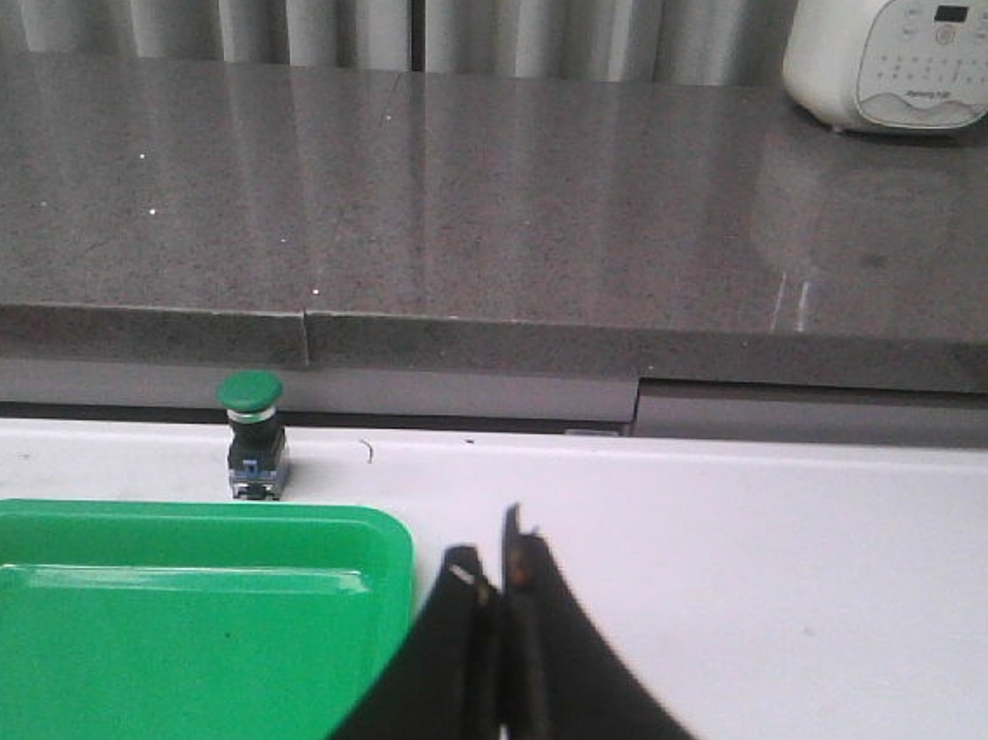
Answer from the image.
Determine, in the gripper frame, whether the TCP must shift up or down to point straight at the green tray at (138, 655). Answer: down
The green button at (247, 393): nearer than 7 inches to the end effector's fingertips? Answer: no
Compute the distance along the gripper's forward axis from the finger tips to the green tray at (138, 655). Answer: 10.1 inches
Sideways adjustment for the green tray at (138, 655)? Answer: left: 7.0 inches
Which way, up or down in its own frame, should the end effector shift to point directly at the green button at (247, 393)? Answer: down
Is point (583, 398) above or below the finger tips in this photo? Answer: above
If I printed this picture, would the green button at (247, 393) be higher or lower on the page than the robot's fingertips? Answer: higher
